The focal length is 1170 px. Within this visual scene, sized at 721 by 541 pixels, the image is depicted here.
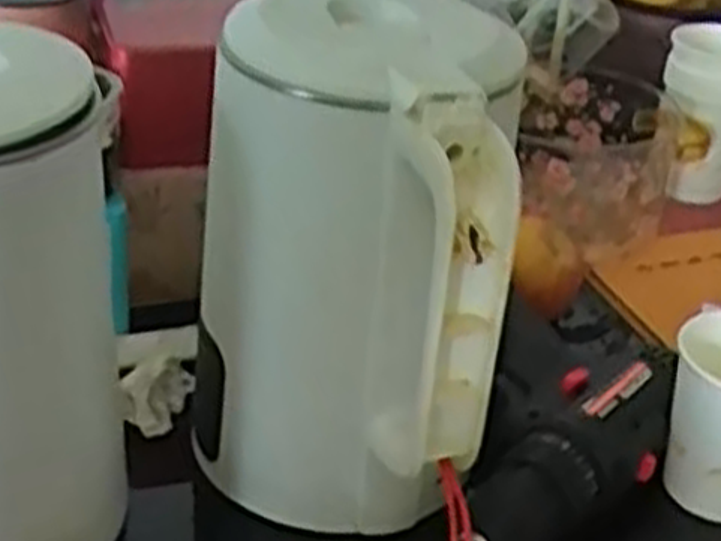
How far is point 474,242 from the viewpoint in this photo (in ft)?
1.41

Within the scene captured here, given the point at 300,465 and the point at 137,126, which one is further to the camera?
the point at 137,126

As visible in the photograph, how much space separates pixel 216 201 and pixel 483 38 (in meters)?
0.15

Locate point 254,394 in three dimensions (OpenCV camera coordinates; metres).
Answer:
(-0.050, 0.058, 0.545)

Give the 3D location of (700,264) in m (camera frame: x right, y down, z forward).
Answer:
(0.230, -0.004, 0.786)

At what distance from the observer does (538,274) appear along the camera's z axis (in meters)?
0.67

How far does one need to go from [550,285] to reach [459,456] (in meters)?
0.22

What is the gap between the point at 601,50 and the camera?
90.5cm

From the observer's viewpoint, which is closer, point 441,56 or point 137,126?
point 441,56

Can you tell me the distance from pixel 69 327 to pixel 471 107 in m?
0.20

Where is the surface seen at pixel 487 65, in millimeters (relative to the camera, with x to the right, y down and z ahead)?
(52, -84, 476)

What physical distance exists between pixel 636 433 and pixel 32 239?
30.2 cm

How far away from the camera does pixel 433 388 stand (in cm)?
46.1

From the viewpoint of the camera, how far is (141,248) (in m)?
0.68

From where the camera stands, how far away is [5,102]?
41.0 centimetres

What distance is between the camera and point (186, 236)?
68.6cm

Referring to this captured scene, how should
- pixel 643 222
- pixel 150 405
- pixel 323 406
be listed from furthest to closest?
pixel 643 222
pixel 150 405
pixel 323 406

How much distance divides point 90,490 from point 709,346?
1.037 ft

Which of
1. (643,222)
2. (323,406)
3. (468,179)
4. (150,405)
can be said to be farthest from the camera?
(643,222)

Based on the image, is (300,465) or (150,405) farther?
(150,405)

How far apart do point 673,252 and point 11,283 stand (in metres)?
0.47

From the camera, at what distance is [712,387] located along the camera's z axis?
55.2 centimetres

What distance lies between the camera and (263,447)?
542 millimetres
